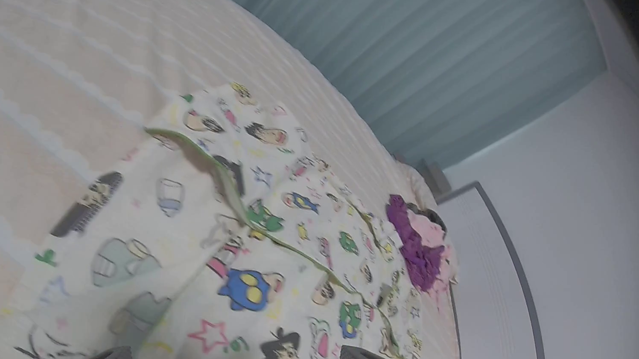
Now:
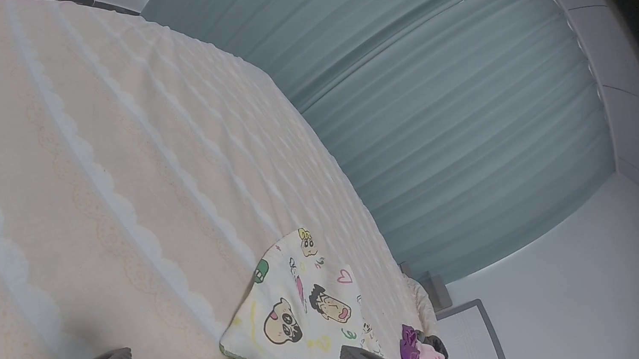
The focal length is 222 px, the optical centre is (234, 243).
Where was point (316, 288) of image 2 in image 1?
[255, 124]
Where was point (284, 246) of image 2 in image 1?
[213, 92]
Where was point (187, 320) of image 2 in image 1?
[119, 124]
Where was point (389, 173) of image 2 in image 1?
[363, 59]
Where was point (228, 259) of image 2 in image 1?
[155, 96]
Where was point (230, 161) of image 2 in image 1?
[158, 46]
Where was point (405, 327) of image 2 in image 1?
[393, 196]
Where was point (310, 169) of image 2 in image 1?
[259, 53]
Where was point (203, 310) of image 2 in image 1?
[133, 119]
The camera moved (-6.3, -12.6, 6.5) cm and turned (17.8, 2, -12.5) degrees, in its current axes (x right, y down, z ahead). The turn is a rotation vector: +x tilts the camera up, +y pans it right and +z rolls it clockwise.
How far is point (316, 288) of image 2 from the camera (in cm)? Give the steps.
In image 1: (255, 124)
Lens distortion: too large to triangulate
Depth ≈ 28.0 cm
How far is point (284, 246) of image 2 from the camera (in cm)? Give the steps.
In image 1: (213, 92)
Lens distortion: too large to triangulate
Depth ≈ 26.1 cm
